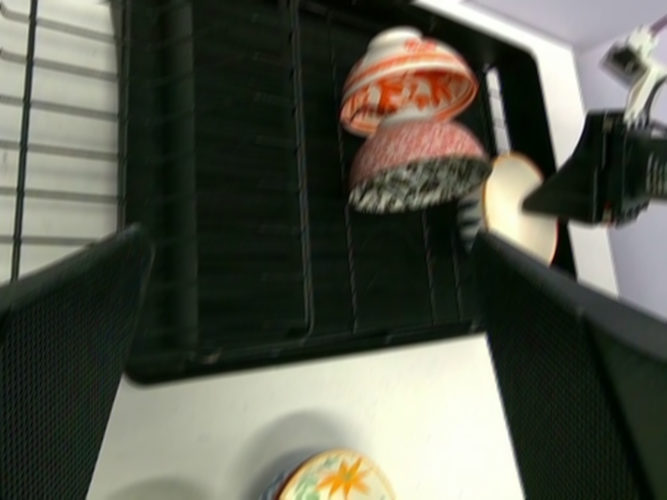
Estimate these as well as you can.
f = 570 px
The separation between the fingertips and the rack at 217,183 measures 289 mm.
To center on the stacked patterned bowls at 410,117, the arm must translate right.
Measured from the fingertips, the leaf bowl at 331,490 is 353 mm away.
